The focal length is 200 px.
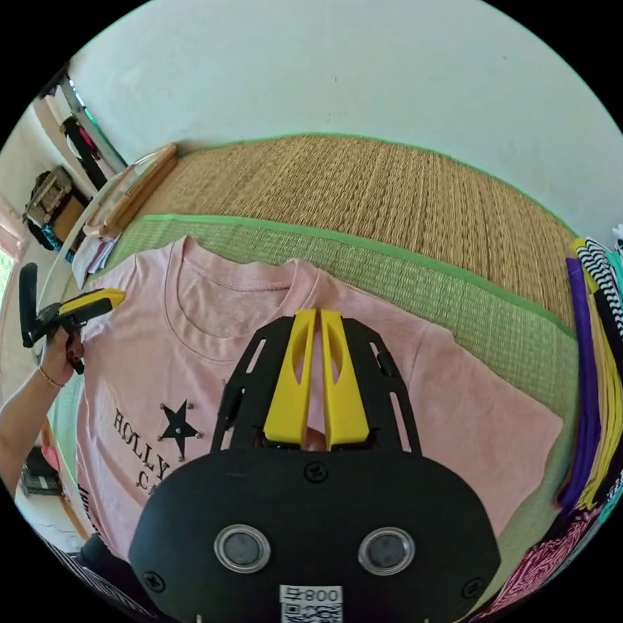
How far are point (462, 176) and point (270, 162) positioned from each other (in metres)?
0.388

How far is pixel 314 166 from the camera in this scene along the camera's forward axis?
1.049 feet

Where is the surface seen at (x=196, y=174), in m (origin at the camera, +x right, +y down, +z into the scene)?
(-0.308, -0.366, 0.410)

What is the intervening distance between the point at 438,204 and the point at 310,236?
0.210 meters

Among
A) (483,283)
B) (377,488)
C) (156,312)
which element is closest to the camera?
(377,488)

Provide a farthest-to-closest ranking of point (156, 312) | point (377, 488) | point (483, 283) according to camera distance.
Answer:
1. point (156, 312)
2. point (483, 283)
3. point (377, 488)

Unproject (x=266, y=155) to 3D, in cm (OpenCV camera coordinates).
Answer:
(-10.4, -35.4, 36.7)

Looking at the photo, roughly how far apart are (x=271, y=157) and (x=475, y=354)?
0.507m

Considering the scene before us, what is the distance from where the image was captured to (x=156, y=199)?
424 millimetres

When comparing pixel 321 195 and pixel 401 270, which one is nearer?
pixel 401 270

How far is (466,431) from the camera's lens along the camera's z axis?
0.485 feet

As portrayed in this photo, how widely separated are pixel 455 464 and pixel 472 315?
17.0cm

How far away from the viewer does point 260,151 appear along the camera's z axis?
14.98 inches

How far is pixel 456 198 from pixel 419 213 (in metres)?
0.094

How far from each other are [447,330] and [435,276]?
2.64 inches

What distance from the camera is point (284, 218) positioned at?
285mm

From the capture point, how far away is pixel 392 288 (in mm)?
218

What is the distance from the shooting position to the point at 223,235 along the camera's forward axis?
296 millimetres

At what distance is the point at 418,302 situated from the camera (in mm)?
208

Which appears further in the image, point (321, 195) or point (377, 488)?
point (321, 195)

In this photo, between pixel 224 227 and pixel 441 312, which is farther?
pixel 224 227

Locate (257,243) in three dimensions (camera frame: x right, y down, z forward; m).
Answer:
(-0.079, -0.098, 0.275)

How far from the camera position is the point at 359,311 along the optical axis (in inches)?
8.33
